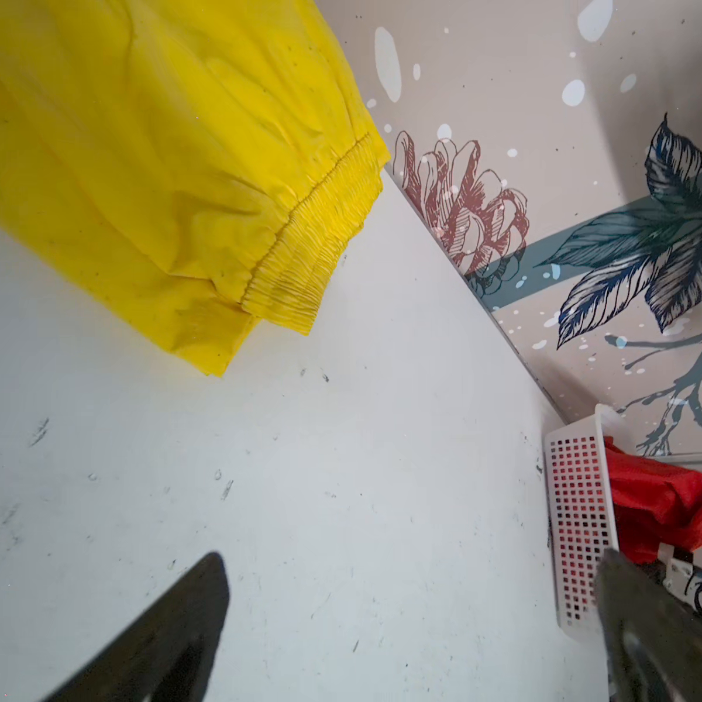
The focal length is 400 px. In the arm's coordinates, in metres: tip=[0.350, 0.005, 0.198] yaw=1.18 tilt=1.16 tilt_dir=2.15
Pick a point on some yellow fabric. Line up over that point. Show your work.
Yellow fabric: pixel (160, 135)
Going straight down, the gripper lands at: (113, 544)
Error right in the image ≈ -0.037 m (measured in the arm's xy plane; from this camera angle, the point appears right of the landing spot)
Error up in the image ≈ 0.200 m
Image right, in the arm's axes = (cos(yaw), sin(yaw)) = (cos(1.18), sin(1.18)) = (0.381, 0.925)
Image up, in the arm's axes = (-sin(yaw), cos(yaw)) = (-0.925, 0.381)
Move = error right * image right + error up * image up = -0.037 * (0.381, 0.925) + 0.200 * (-0.925, 0.381) = (-0.199, 0.042) m
Target = tip + move = (0.350, 0.005) + (-0.199, 0.042) = (0.151, 0.047) m
Length of the move = sqrt((-0.199)^2 + 0.042^2) = 0.203 m
Lined up before the move (within 0.02 m)? 0.203 >= 0.02, so no
